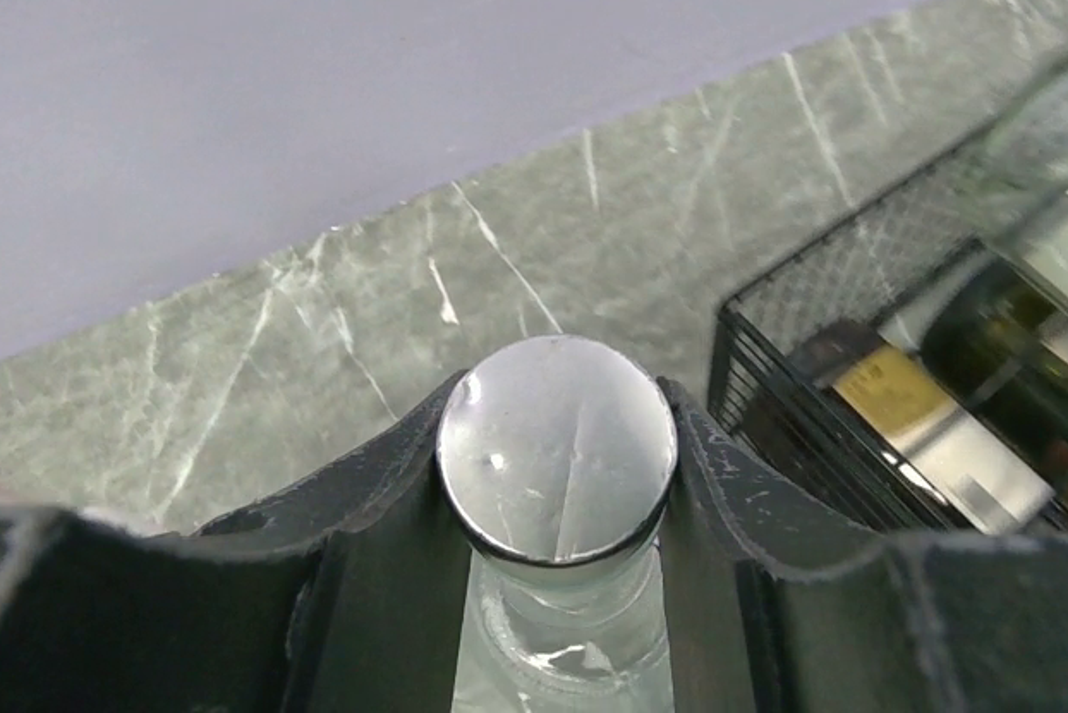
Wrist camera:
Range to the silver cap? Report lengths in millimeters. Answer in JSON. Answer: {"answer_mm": 99}
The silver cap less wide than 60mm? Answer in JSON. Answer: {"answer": true}
